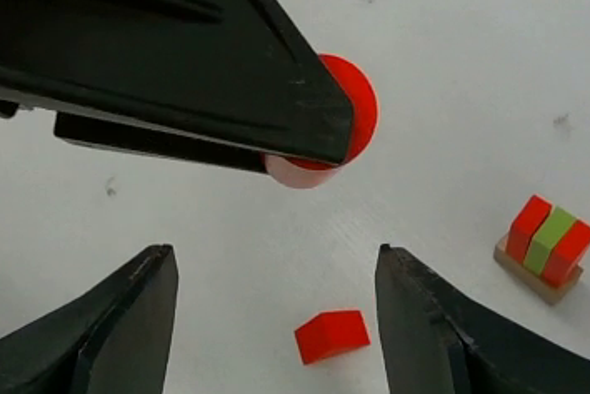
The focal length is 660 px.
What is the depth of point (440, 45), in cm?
53.3
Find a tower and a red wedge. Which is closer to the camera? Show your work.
Tower: pixel (545, 246), depth ≈ 37.0 cm
Red wedge: pixel (332, 336), depth ≈ 42.7 cm
Depths: 37.0 < 42.7
Answer: tower
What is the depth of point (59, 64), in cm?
12.1
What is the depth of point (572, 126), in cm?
47.6
